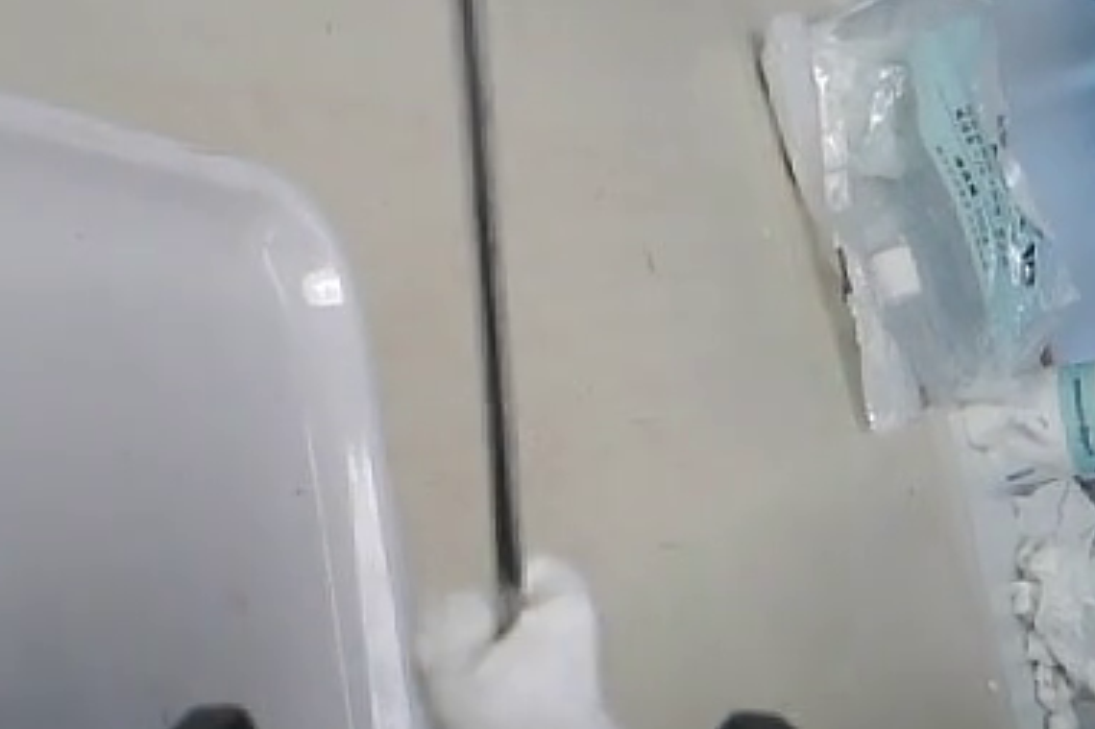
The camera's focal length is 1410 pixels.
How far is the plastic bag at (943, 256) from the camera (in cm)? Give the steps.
Physical size ≈ 22.2 cm
Edge pixels: (873, 0), (983, 397)
Apparent size = √((983 - 873)² + (397 - 0)²) = 412 px
Distance = focal length · physical size / apparent size = 1410 · 22.2 / 412 = 76.0 cm
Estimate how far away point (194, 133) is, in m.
0.312
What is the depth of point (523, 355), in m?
0.418
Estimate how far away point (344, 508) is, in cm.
32.1
